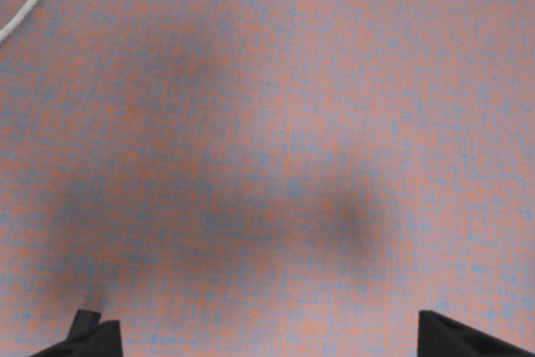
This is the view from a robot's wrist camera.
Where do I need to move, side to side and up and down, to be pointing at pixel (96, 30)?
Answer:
Move the gripper 8.9 centimetres left and 10.5 centimetres up.
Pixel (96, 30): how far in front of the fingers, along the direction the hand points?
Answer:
Around 10.6 centimetres to go.
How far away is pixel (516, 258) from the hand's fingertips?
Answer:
Close to 15.3 centimetres.
